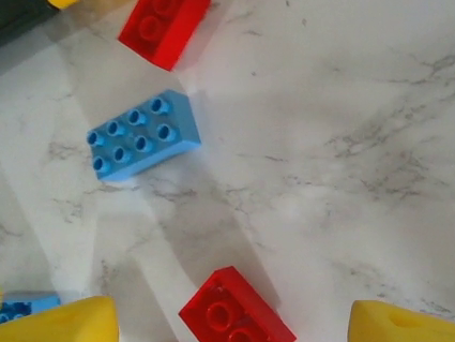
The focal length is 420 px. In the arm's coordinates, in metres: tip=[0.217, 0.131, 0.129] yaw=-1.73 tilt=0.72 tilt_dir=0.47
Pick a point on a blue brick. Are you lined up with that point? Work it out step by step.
Blue brick: pixel (158, 130)
Where the gripper would land, going straight down: (349, 264)
Error right in the picture ≈ -0.092 m
Error up in the picture ≈ 0.067 m
Picture right, in the arm's axes = (cos(yaw), sin(yaw)) = (cos(-1.73), sin(-1.73)) = (-0.159, -0.987)
Picture up, in the arm's axes = (-sin(yaw), cos(yaw)) = (0.987, -0.159)
Move = error right × picture right + error up × picture up = -0.092 × (-0.159, -0.987) + 0.067 × (0.987, -0.159) = (0.081, 0.080) m
New position = tip + move = (0.217, 0.131) + (0.081, 0.080) = (0.298, 0.211) m
Length of the move = √(0.081² + 0.080²) = 0.114 m
Lined up (within 0.02 m)? 0.114 ≥ 0.02, so no
